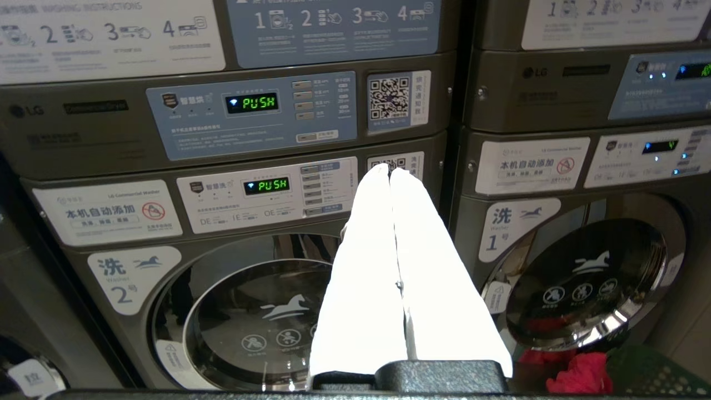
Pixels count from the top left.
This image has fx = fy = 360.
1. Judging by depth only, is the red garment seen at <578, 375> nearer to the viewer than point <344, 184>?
no
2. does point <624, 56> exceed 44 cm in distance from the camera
yes
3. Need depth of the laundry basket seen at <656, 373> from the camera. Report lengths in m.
The laundry basket seen at <656, 373> sits about 1.00 m away.
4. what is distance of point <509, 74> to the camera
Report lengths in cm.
Close to 56 cm.
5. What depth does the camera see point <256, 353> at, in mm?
Looks like 803 mm.
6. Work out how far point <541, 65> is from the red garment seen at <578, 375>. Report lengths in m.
~0.82 m
